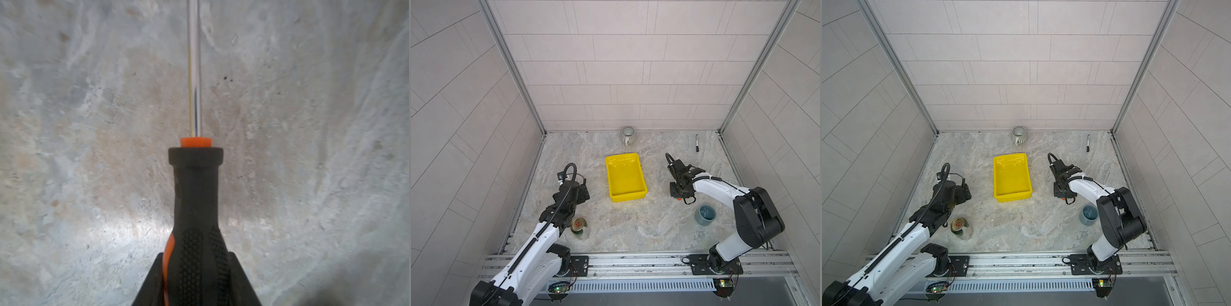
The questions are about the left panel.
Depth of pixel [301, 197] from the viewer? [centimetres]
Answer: 12.4 centimetres
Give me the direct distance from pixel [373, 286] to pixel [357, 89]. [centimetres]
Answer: 15.0 centimetres
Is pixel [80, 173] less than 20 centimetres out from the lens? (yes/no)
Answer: Yes
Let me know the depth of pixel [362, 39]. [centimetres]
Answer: 10.9 centimetres
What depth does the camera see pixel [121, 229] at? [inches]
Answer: 4.7 inches
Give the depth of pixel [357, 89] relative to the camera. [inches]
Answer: 4.5 inches
